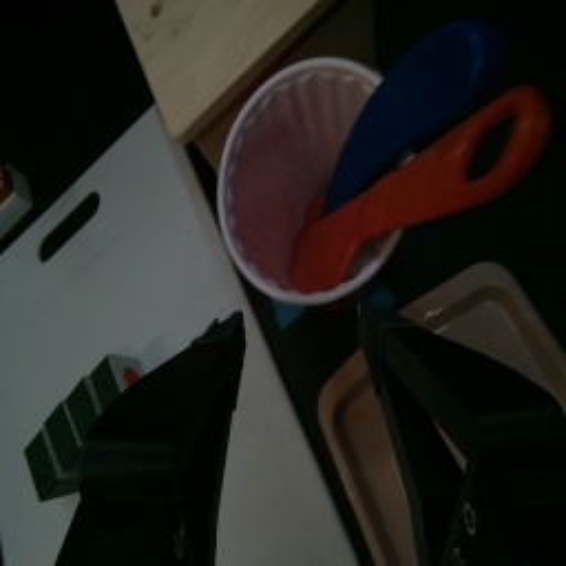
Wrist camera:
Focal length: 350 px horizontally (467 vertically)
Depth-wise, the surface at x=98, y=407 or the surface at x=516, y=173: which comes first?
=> The surface at x=516, y=173.
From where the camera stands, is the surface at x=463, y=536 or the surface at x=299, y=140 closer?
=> The surface at x=463, y=536.
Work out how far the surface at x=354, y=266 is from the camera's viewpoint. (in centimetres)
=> Approx. 16.0 cm.
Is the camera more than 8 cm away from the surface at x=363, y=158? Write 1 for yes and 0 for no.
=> 1
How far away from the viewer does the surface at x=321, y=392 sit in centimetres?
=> Approx. 24.2 cm.
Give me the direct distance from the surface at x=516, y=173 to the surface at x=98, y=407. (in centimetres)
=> Approx. 26.5 cm.
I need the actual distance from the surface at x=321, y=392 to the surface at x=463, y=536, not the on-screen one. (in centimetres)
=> Approx. 16.5 cm.
